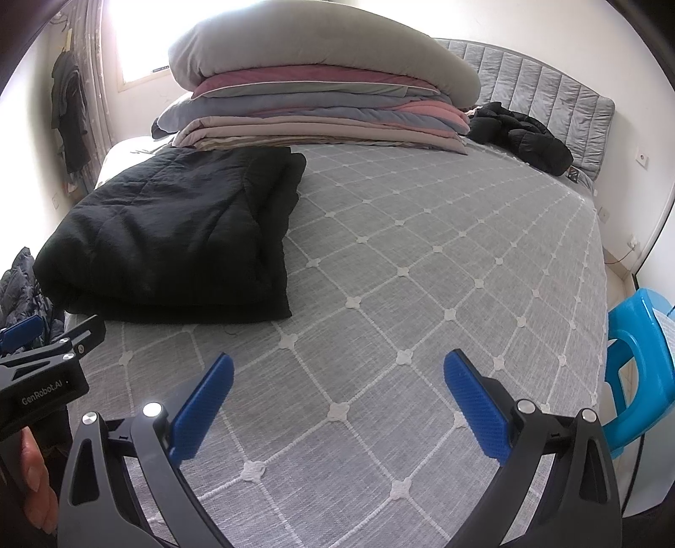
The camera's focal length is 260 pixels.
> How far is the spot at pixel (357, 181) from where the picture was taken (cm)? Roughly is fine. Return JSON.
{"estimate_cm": 45}
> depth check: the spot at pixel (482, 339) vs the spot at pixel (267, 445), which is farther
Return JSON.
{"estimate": "spot at pixel (482, 339)"}
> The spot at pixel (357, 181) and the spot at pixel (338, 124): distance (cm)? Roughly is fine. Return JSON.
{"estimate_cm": 29}
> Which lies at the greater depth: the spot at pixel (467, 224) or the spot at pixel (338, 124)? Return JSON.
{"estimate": "spot at pixel (338, 124)"}
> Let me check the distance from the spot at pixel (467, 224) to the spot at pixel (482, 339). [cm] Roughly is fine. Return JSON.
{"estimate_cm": 22}
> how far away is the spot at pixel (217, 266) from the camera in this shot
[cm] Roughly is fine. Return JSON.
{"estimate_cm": 17}
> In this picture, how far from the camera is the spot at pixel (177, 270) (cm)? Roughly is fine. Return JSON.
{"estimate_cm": 17}
